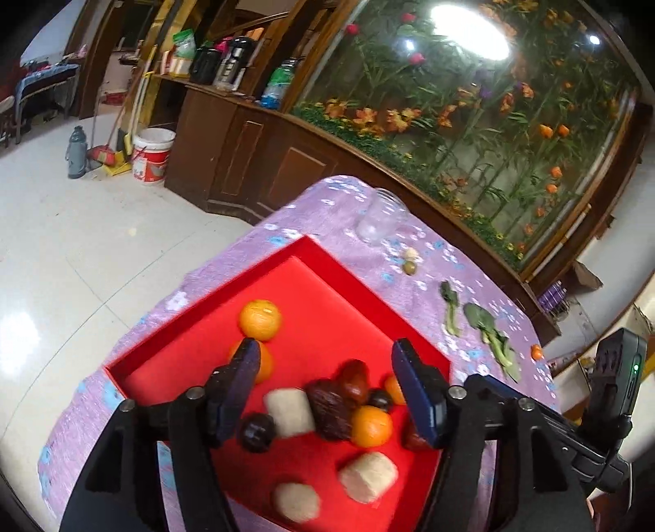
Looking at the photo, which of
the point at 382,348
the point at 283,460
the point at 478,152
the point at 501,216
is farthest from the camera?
the point at 501,216

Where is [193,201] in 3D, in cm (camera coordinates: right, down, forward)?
(-85.4, -47.5, 140.8)

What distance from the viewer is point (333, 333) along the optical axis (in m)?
0.245

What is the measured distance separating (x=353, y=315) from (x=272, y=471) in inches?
7.29

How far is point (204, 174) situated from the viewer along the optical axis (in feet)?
4.238

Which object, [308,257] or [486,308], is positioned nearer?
[308,257]

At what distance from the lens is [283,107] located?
1.140 metres

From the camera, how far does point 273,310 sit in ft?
0.623

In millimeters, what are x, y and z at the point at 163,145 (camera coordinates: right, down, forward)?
(-1046, -833, 1203)

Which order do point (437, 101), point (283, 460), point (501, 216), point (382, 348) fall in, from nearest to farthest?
point (283, 460), point (382, 348), point (437, 101), point (501, 216)

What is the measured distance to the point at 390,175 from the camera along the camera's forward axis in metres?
1.196

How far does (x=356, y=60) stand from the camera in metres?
0.974

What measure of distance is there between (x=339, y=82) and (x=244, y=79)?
584 millimetres

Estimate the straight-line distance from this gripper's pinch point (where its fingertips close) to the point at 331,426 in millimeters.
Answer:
73

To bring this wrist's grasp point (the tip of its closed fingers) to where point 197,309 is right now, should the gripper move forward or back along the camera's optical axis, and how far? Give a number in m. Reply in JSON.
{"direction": "forward", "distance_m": 0.030}

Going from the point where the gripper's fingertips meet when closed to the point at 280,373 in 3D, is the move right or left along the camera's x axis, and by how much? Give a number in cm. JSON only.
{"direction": "left", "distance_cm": 3.7}

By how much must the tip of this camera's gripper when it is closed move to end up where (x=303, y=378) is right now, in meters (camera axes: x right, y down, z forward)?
(-0.018, 0.050, 0.064)

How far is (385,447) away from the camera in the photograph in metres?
0.181

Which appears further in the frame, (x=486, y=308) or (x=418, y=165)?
(x=418, y=165)

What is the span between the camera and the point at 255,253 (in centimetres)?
27.9

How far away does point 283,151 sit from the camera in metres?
1.279

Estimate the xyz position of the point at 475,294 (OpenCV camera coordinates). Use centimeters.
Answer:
(38.5, 4.8, 56.8)

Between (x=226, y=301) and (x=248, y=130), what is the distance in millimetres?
1312

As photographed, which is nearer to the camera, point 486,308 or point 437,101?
point 486,308

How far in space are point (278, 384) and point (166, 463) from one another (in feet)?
0.351

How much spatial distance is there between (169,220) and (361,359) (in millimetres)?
1448

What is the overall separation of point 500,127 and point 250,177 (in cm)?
149.7
